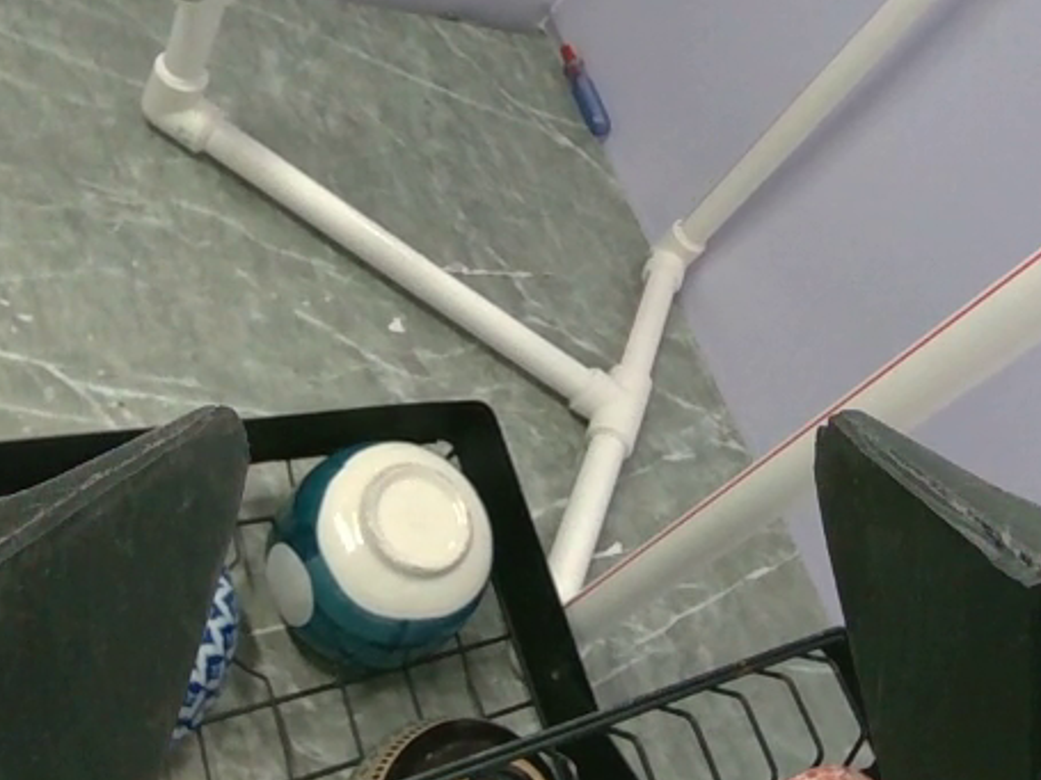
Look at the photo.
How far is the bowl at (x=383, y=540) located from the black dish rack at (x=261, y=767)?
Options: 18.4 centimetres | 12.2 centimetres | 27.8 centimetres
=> 12.2 centimetres
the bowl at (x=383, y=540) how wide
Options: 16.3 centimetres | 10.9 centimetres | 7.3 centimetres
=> 10.9 centimetres
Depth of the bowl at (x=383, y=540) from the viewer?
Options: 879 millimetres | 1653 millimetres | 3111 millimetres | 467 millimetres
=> 467 millimetres
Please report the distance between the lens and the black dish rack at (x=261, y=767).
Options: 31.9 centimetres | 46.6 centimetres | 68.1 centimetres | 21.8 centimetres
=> 46.6 centimetres
